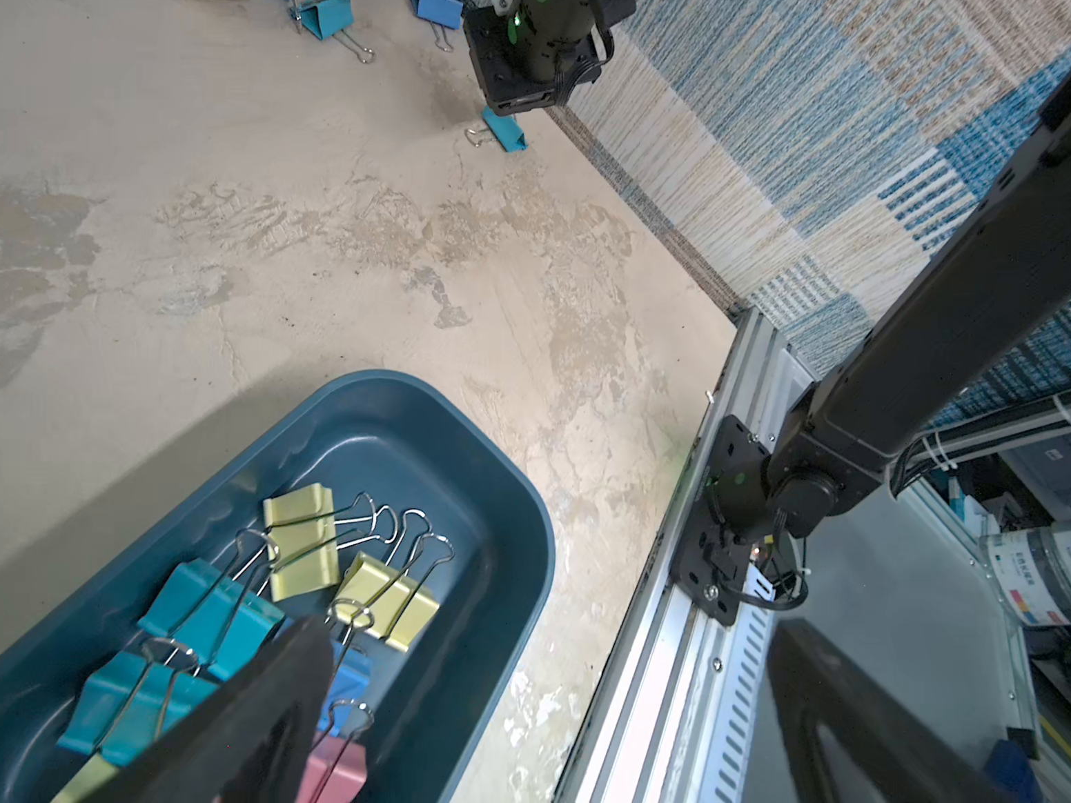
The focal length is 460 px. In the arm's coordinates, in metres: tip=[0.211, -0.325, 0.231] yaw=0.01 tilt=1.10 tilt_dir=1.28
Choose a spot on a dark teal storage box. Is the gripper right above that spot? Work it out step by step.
Dark teal storage box: pixel (524, 519)
Going straight down, the gripper lands at: (365, 663)
Error right in the image: about 0.074 m
Error up in the image: about 0.073 m
Image right, in the arm's axes = (cos(yaw), sin(yaw)) = (cos(0.01), sin(0.01)) = (1.000, 0.010)
Image up, in the arm's axes = (-sin(yaw), cos(yaw)) = (-0.010, 1.000)
Move = error right * image right + error up * image up = 0.074 * (1.000, 0.010) + 0.073 * (-0.010, 1.000) = (0.073, 0.074) m
Target = tip + move = (0.211, -0.325) + (0.073, 0.074) = (0.284, -0.251) m
Length of the move = sqrt(0.073^2 + 0.074^2) = 0.104 m
Lined up (within 0.02 m)? 0.104 >= 0.02, so no
